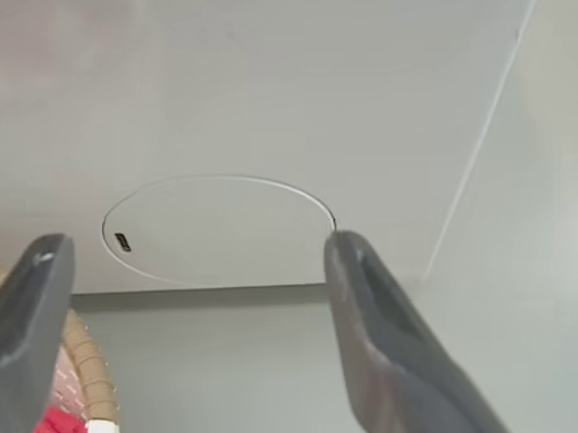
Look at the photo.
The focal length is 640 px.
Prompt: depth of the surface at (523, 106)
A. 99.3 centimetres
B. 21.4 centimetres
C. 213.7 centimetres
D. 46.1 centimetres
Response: D

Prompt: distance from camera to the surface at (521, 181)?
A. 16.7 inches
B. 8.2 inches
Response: A

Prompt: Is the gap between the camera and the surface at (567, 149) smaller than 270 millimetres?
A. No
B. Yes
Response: A

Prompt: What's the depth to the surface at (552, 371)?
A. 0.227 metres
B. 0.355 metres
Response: B

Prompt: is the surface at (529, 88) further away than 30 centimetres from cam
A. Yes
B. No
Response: A

